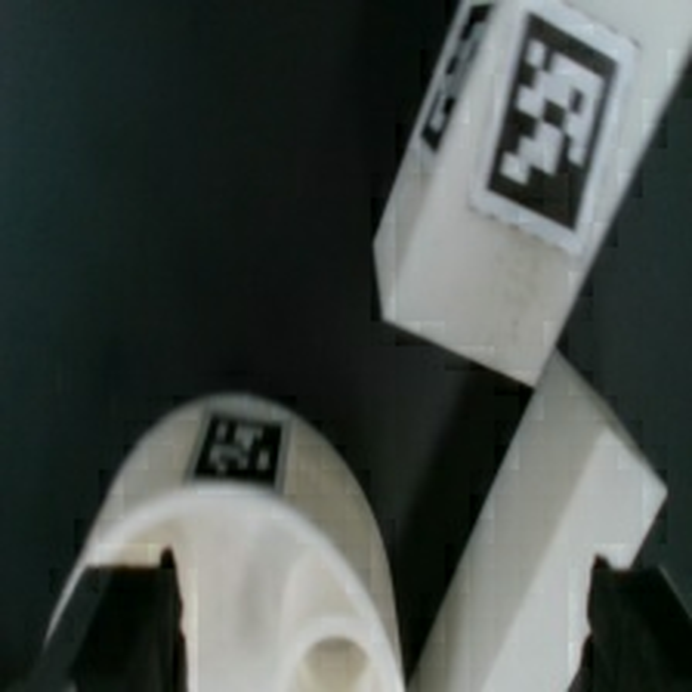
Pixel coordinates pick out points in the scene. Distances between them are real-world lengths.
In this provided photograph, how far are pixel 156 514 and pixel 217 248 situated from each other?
0.044 metres

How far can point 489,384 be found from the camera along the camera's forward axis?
0.147 metres

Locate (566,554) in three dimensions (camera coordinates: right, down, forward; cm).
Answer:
(5.4, 3.0, 12.4)

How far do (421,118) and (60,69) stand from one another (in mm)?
95

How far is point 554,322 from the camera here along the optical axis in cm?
10.5

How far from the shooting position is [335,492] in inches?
5.40

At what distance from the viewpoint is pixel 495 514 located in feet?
0.483

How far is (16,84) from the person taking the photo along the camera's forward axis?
12.8cm

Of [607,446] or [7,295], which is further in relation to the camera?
[7,295]

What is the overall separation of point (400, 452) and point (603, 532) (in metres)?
0.056

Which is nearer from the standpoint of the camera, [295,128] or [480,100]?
[480,100]

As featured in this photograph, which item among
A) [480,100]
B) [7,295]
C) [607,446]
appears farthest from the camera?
[7,295]

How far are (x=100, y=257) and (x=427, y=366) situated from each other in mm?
95

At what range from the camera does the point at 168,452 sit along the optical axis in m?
0.130

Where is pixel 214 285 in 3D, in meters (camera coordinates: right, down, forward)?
(-0.039, -0.009, 0.140)

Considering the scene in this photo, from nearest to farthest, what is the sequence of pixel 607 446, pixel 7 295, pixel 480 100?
1. pixel 480 100
2. pixel 607 446
3. pixel 7 295

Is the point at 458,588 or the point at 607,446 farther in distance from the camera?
the point at 458,588

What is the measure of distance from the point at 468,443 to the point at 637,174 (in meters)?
0.063

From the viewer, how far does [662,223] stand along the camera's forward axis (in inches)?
5.47

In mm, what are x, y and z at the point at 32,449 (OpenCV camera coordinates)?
(-97, 19, 148)

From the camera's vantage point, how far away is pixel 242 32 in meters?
0.127

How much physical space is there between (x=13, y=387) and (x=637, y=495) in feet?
0.566

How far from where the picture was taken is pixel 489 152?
0.098 metres
